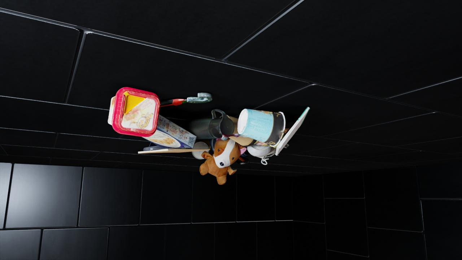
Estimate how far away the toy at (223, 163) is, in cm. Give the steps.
Opposite edges: (239, 145), (218, 184)
Actual size parallel to the image plane ≈ 16.4 cm
Size in the image = √((239 - 218)² + (184 - 145)²) = 44 px
Focal length ≈ 330 px
Depth = focal length · actual size / size in the image = 330 · 16.4 / 44 = 123.0 cm
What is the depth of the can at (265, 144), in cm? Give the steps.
Opposite edges: (254, 143), (285, 131)
Actual size parallel to the image plane ≈ 11.6 cm
Size in the image = √((285 - 254)² + (143 - 131)²) = 33 px
Depth = focal length · actual size / size in the image = 330 · 11.6 / 33 = 116.0 cm
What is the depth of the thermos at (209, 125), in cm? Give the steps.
Opposite edges: (188, 130), (233, 122)
Actual size parallel to the image plane ≈ 14.7 cm
Size in the image = √((233 - 188)² + (130 - 122)²) = 46 px
Depth = focal length · actual size / size in the image = 330 · 14.7 / 46 = 105.5 cm
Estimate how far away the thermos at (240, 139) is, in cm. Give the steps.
Opposite edges: (228, 115), (251, 145)
Actual size parallel to the image plane ≈ 12.6 cm
Size in the image = √((251 - 228)² + (145 - 115)²) = 38 px
Depth = focal length · actual size / size in the image = 330 · 12.6 / 38 = 109.4 cm
